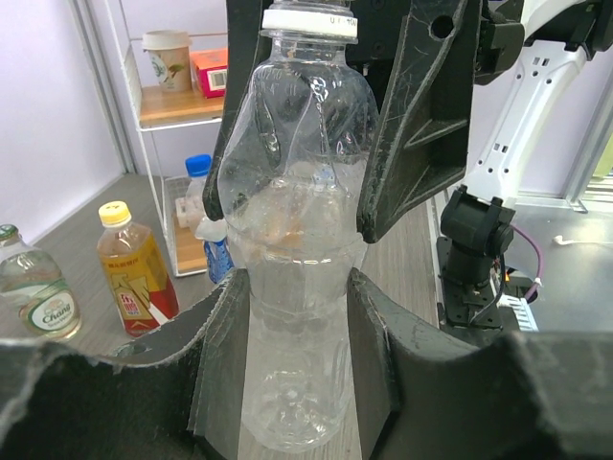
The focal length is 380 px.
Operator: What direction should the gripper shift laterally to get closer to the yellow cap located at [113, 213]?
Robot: left
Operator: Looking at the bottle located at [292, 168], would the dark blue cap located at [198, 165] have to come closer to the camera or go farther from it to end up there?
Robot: closer
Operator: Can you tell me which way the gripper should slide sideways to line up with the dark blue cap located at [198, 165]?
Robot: left
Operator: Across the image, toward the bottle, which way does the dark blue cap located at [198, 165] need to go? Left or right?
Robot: right
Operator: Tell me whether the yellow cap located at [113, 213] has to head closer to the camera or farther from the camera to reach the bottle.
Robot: closer
